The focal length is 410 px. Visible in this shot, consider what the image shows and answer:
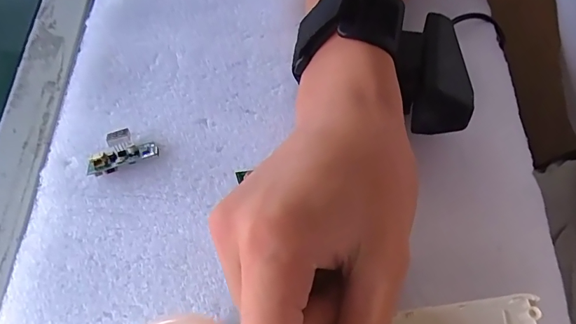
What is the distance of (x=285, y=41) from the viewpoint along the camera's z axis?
270mm

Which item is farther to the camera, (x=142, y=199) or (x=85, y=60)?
(x=85, y=60)

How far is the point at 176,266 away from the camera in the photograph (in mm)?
207

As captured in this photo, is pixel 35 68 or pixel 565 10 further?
pixel 35 68

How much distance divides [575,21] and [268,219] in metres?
0.250

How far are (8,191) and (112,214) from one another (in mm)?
95

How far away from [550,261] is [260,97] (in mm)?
179

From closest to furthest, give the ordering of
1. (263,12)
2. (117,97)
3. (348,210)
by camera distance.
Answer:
1. (348,210)
2. (117,97)
3. (263,12)

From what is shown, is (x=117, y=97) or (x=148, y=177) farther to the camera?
(x=117, y=97)

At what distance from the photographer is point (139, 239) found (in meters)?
0.215

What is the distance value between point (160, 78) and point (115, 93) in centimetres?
2.9

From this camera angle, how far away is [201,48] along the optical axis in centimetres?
27.3

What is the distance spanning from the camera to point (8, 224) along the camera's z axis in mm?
255

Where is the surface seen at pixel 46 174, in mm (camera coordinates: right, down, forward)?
(-138, 7, 234)

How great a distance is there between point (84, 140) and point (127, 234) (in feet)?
0.224

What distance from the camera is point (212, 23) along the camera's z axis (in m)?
0.284

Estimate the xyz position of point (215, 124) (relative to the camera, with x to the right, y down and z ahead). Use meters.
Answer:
(-0.043, -0.022, 0.244)

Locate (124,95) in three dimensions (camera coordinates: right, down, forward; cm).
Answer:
(-10.4, -4.2, 26.0)

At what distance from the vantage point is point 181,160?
234 mm

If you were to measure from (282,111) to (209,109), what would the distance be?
4.5 centimetres

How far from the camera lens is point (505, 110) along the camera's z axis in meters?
0.240

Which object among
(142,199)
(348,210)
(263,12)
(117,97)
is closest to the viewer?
(348,210)

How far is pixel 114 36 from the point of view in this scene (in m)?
0.279
